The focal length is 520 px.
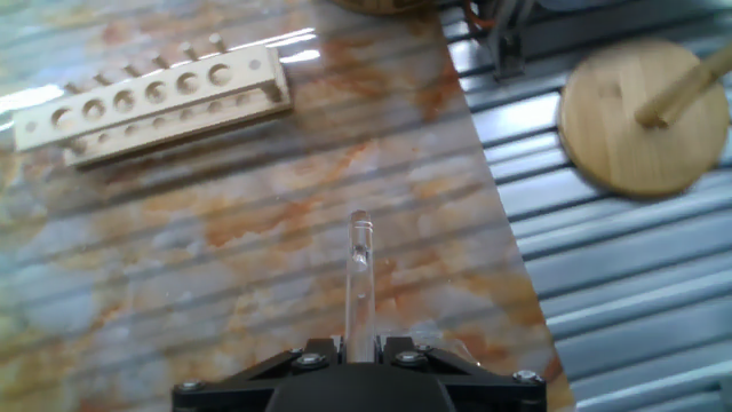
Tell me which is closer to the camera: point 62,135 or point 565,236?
point 62,135

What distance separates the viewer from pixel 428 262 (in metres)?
0.509

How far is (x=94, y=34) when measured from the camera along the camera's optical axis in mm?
565

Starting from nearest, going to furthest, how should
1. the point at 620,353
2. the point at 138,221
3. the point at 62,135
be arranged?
the point at 62,135 → the point at 620,353 → the point at 138,221

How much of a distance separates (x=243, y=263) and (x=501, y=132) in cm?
29.3

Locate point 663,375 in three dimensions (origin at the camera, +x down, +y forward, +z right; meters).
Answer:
(0.163, 0.483, 0.274)

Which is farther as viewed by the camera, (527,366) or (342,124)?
(342,124)

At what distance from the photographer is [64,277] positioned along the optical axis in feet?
1.719

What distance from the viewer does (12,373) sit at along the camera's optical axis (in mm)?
512

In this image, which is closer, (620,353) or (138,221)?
(620,353)

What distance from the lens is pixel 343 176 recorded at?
526 millimetres

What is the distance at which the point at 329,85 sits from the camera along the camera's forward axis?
0.543 metres

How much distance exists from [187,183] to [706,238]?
20.34 inches

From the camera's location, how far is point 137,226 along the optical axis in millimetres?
529

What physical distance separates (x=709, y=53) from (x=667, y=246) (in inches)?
8.13

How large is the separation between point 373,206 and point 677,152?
0.976 feet

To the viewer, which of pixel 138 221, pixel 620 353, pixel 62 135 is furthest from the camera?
pixel 138 221

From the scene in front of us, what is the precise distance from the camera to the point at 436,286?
0.505 meters

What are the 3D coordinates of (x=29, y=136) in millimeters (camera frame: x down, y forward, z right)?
(-57, 460, -302)

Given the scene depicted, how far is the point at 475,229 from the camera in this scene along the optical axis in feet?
1.678

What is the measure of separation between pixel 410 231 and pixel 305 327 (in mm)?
139

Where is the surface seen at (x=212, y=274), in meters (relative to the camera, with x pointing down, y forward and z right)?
(0.073, 0.517, -0.157)

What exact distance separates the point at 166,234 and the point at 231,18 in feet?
0.785
